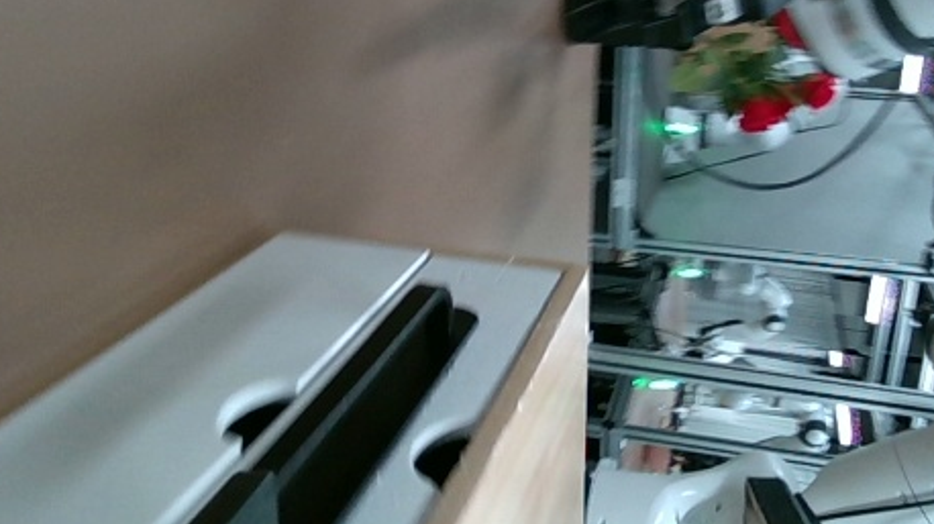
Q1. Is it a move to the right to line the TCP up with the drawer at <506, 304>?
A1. No.

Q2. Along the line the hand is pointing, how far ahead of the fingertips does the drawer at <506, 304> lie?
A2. 23.9 cm.

